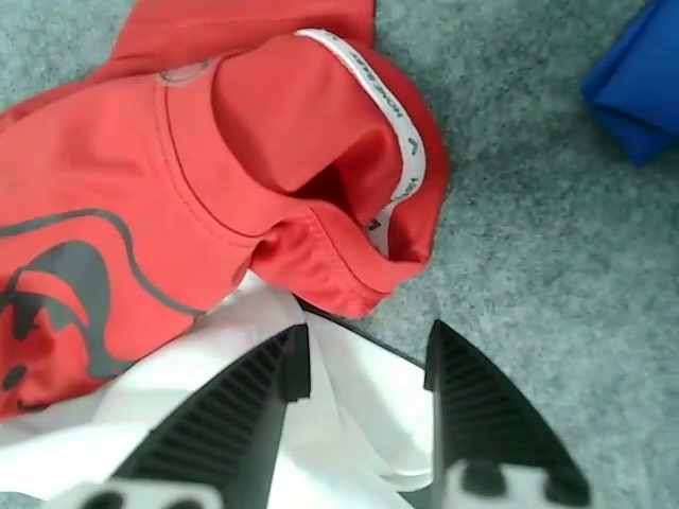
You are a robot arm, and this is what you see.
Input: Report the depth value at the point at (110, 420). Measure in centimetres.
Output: approximately 16.9 centimetres
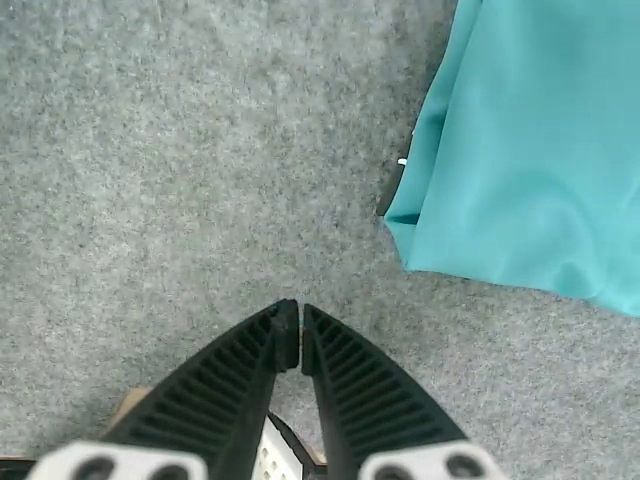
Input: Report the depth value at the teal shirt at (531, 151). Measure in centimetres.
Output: approximately 19.2 centimetres
